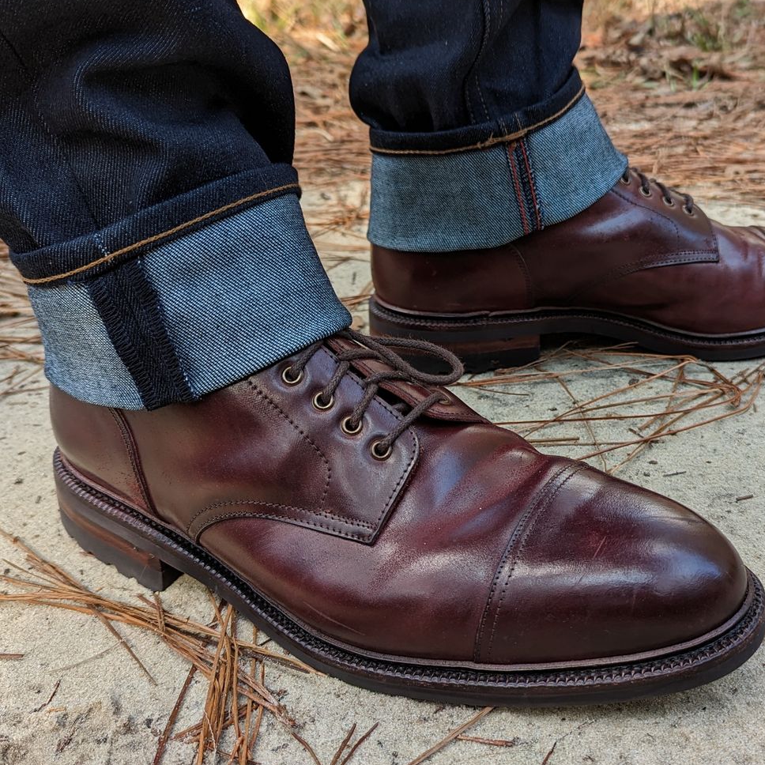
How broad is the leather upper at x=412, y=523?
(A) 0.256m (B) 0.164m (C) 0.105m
(C)
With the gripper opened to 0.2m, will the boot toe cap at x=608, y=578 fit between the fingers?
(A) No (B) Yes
(B)
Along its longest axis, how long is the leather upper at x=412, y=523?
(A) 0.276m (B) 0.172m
(A)
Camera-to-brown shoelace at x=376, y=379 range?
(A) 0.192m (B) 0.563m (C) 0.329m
(B)
